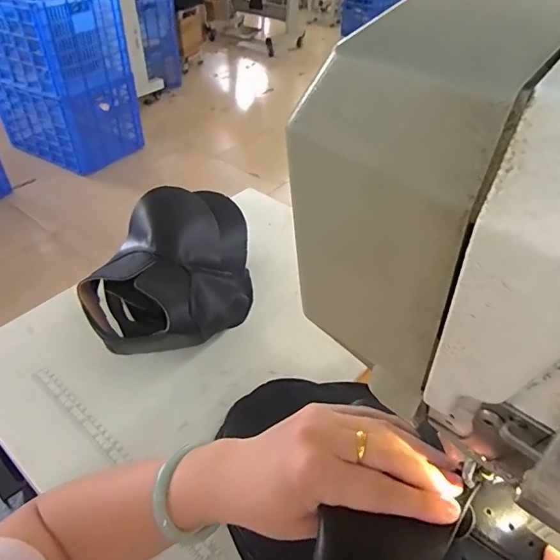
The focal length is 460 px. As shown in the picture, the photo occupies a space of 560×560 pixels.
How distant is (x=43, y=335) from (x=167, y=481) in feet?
1.213

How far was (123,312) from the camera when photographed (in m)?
0.515

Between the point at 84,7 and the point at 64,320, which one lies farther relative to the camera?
the point at 84,7

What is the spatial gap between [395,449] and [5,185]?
2493 millimetres

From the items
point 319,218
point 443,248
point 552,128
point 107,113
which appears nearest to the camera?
point 552,128

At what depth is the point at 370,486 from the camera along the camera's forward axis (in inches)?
9.90

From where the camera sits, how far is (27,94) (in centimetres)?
231.2

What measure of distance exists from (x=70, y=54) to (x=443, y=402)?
2.420 metres

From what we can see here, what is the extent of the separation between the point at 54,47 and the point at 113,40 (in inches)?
14.70

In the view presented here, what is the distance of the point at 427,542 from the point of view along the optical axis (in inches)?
9.68

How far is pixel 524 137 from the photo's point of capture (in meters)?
0.095

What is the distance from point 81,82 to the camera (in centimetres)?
220.1

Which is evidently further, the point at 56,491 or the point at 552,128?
the point at 56,491

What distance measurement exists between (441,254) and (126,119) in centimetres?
271.0

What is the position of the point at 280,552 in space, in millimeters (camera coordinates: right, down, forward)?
(0, 238, 402)

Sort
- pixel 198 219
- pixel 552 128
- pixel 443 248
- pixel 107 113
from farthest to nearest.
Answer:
pixel 107 113, pixel 198 219, pixel 443 248, pixel 552 128

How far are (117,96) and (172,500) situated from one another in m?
2.557

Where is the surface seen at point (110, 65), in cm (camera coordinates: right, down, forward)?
(-87.0, -110.4, 236.3)

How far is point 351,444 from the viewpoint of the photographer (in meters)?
0.259

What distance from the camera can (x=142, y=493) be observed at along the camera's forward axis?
334mm

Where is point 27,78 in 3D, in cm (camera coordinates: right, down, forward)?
(-123.5, -98.5, 224.2)

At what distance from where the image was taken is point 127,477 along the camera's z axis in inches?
13.44

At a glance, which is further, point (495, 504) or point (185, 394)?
point (185, 394)
